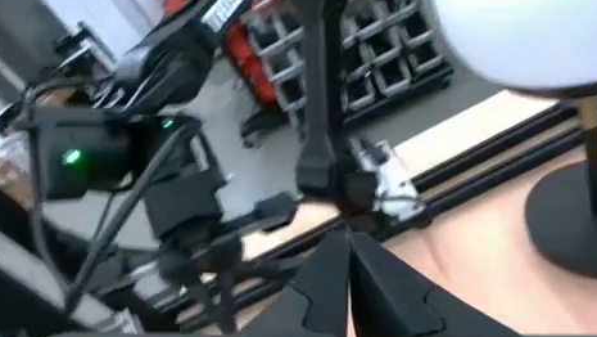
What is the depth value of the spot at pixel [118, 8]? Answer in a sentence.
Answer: The camera's distance to the spot at pixel [118, 8] comes out to 16.9 ft.
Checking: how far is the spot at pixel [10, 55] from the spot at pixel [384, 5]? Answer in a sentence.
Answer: A straight line from the spot at pixel [10, 55] to the spot at pixel [384, 5] would be 15.7 ft long.
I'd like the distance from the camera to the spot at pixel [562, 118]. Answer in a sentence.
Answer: From the lens, the spot at pixel [562, 118] is about 1.9 ft away.
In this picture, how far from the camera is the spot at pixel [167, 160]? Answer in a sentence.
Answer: In this image, the depth of the spot at pixel [167, 160] is roughly 1.2 ft.
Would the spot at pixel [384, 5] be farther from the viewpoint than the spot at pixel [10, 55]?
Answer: no
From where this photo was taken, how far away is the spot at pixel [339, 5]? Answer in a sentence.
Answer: The depth of the spot at pixel [339, 5] is 1.7 ft.
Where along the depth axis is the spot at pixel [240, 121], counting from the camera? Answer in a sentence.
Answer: Relative to the camera, the spot at pixel [240, 121] sits at a depth of 10.3 ft.
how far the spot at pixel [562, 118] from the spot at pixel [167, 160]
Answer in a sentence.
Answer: A straight line from the spot at pixel [562, 118] to the spot at pixel [167, 160] would be 1.7 ft long.
